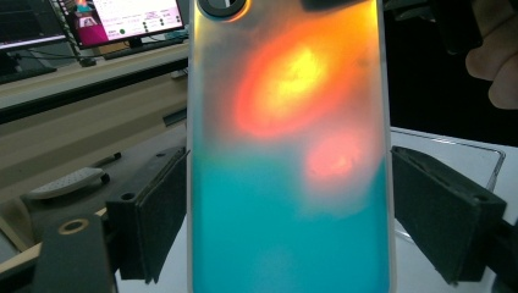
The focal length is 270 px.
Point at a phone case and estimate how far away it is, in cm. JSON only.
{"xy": [290, 211], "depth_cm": 8.3}
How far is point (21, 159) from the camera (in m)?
1.080
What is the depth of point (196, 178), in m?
0.086
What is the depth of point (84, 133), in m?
1.215
